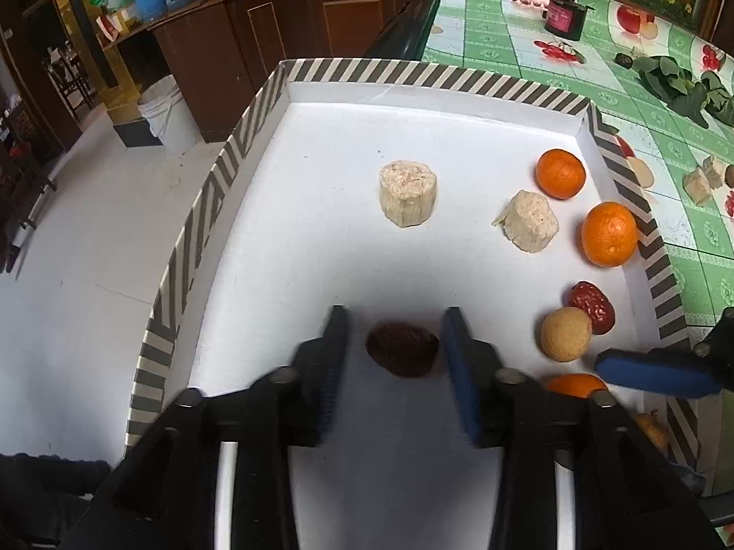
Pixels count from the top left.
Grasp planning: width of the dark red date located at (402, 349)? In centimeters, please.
I'd say 2.8 cm.
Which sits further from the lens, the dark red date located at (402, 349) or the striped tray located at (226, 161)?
The striped tray, by depth.
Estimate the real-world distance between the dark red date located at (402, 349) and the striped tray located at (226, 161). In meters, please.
Roughly 0.120 m.
